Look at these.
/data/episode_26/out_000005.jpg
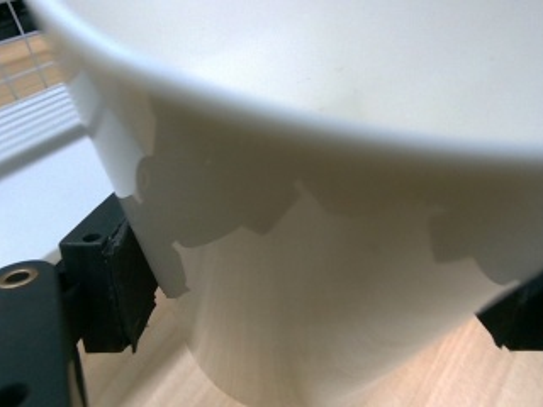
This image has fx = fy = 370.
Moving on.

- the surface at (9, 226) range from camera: 214mm.
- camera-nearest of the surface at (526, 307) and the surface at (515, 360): The surface at (526, 307).
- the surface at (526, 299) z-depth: 75mm.
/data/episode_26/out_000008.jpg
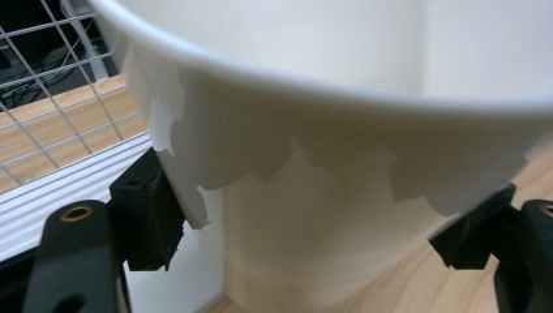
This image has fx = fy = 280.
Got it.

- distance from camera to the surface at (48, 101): 292mm.
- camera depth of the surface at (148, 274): 159mm.
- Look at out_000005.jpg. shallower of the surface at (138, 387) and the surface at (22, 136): The surface at (138, 387).
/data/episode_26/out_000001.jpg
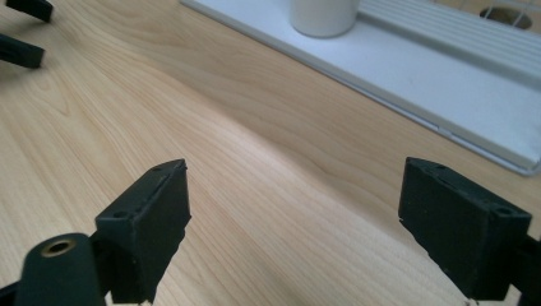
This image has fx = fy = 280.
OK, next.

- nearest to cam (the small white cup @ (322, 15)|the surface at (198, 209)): The surface at (198, 209).
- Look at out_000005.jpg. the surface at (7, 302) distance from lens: 62mm.
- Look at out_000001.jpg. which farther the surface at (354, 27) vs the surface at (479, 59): The surface at (354, 27).
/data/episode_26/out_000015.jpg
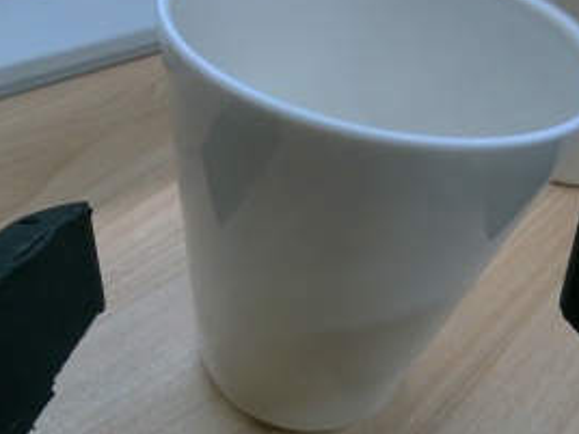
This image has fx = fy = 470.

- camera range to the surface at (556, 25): 88mm.
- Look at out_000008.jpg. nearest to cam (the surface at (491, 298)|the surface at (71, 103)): The surface at (491, 298).
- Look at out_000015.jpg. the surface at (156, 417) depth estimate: 129mm.
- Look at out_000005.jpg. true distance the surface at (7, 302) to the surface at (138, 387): 137mm.
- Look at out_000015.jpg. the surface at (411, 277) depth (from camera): 79mm.
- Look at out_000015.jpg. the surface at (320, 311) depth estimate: 87mm.
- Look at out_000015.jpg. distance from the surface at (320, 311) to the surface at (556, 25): 70mm.
